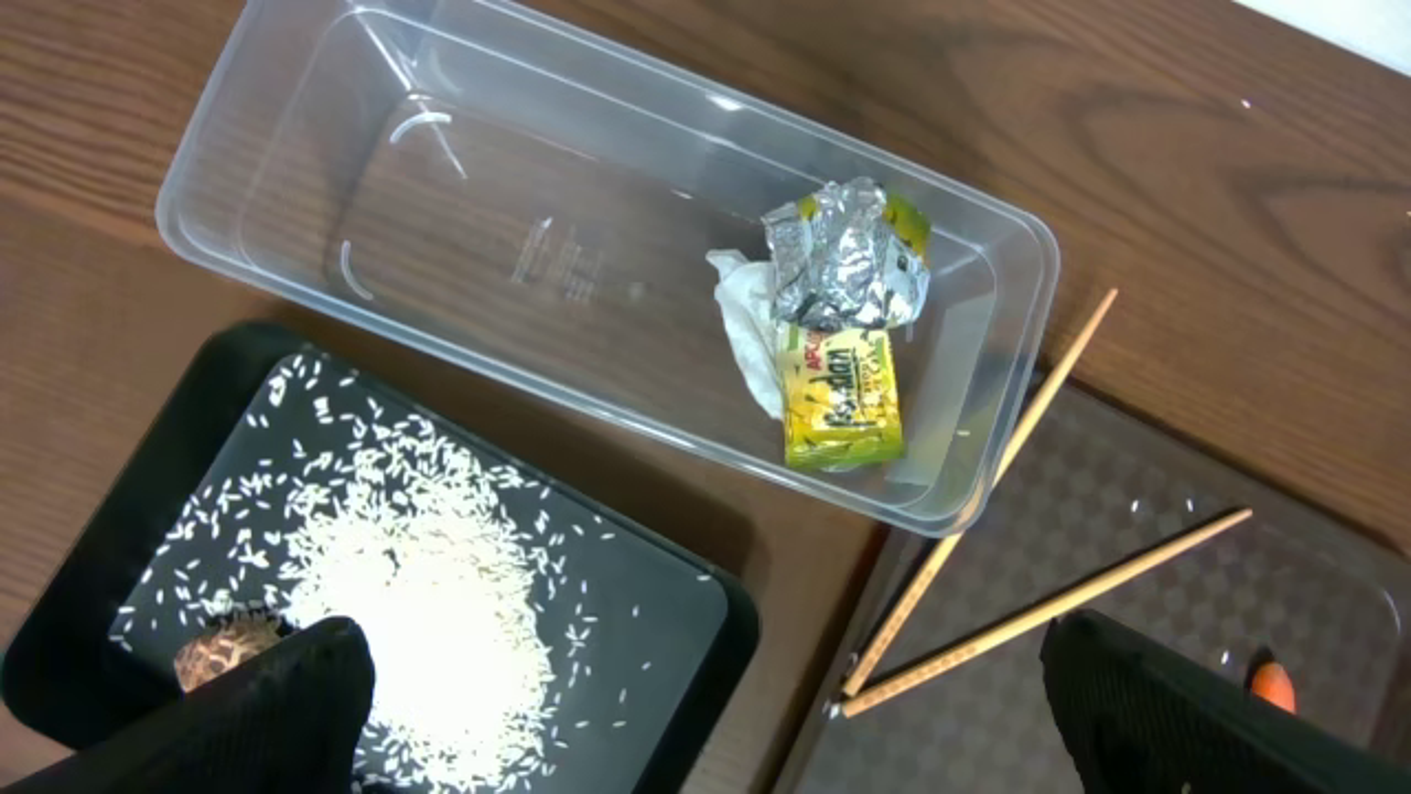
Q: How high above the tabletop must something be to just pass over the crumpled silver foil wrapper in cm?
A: 10.9
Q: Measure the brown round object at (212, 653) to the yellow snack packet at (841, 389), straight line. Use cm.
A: 30.0
